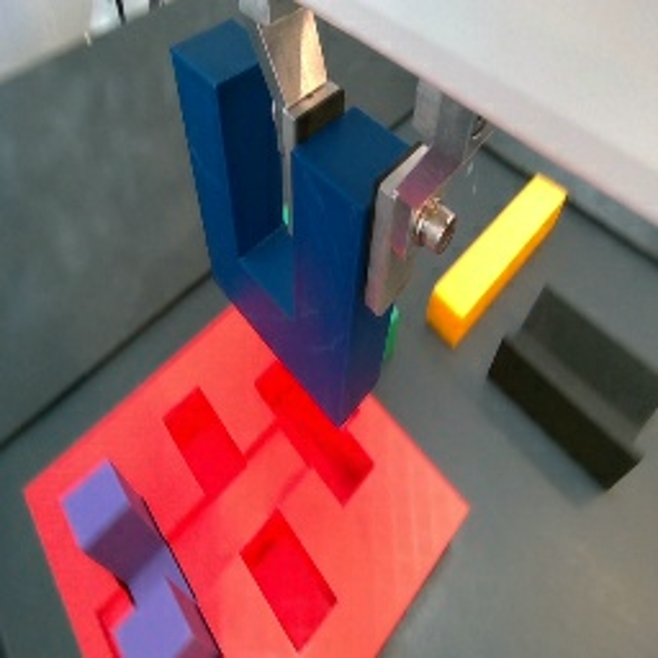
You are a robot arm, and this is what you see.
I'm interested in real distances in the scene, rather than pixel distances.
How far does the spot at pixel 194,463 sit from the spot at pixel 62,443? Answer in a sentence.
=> The spot at pixel 194,463 lies at a distance from the spot at pixel 62,443 of about 13.4cm.
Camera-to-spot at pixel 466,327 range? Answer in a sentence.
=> The range from the camera to the spot at pixel 466,327 is 40.7cm.
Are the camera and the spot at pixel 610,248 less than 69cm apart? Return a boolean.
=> True
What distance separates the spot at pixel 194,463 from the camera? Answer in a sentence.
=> Measured from the camera, the spot at pixel 194,463 is 34.6cm away.
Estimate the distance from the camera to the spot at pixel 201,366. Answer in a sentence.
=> From the lens, the spot at pixel 201,366 is about 34.0cm away.
